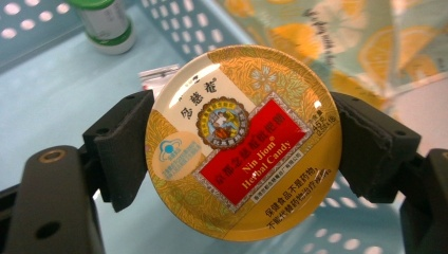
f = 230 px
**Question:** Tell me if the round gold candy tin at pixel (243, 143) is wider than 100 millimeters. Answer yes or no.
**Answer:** No.

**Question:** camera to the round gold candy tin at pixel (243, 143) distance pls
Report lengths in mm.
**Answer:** 75 millimeters.

